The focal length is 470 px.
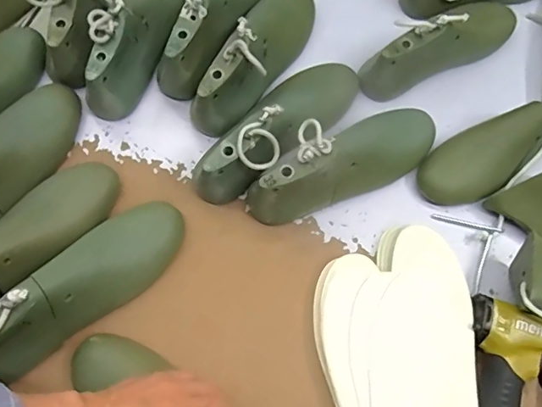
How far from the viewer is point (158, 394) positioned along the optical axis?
0.407 meters

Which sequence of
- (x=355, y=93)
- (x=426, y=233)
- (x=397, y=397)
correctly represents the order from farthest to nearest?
(x=355, y=93)
(x=426, y=233)
(x=397, y=397)

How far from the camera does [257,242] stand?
0.555 metres

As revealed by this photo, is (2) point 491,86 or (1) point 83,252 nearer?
(1) point 83,252

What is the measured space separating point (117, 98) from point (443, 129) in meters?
0.415

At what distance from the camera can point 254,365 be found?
512 millimetres

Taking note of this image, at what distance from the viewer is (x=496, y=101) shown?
637 millimetres

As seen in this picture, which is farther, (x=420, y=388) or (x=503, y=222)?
(x=503, y=222)

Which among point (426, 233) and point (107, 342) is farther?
point (426, 233)

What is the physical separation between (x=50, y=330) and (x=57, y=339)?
0.072 feet

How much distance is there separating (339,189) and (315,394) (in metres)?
0.225

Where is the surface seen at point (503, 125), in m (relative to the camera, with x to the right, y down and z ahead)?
(0.277, -0.092, 0.561)

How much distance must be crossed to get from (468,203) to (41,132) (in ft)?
1.699

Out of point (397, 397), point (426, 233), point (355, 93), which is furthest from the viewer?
point (355, 93)

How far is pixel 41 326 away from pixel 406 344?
366 mm

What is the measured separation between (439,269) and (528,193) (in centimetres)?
14.4

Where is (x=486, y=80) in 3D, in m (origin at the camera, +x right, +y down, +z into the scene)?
(0.294, -0.167, 0.644)

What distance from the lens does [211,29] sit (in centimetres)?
57.7

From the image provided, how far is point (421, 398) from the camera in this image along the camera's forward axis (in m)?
0.479

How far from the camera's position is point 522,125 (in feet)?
1.817

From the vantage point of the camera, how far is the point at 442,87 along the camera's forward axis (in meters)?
0.633

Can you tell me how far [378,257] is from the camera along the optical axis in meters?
0.549

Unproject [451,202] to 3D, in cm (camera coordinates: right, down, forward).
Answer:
(22.2, -0.2, 57.8)
